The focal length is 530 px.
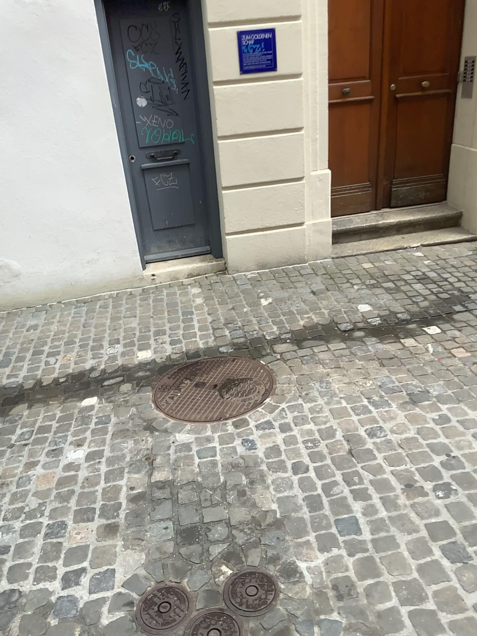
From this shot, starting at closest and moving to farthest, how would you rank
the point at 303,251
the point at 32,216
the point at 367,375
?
the point at 367,375 < the point at 32,216 < the point at 303,251

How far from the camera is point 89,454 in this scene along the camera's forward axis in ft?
8.35

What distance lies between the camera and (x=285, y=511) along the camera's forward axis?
208cm

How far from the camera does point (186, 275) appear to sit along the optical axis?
14.6 ft

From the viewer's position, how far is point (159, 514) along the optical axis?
213 cm

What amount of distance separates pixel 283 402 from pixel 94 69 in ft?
8.64

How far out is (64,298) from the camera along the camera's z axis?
4.28 meters

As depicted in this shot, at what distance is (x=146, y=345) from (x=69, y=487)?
1.34m

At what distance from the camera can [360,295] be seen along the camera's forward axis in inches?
155

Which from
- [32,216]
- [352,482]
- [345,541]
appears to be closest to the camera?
[345,541]

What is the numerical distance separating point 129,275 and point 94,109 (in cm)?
131

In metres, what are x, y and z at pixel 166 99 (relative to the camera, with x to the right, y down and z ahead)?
(-0.55, -1.63, 4.09)

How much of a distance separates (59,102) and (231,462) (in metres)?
2.80

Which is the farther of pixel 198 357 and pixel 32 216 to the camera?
pixel 32 216

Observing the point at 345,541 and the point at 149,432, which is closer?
the point at 345,541

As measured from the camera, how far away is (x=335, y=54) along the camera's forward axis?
4781mm

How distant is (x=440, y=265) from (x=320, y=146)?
1.38 metres

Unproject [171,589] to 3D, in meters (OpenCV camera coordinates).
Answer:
(-0.22, 0.94, 1.80)

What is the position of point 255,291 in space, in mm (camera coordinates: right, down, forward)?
(144, -159, 4133)

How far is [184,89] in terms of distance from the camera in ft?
13.4

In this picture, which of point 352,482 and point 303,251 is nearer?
point 352,482

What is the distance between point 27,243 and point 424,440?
3.19m

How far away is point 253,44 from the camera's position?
3.77 metres
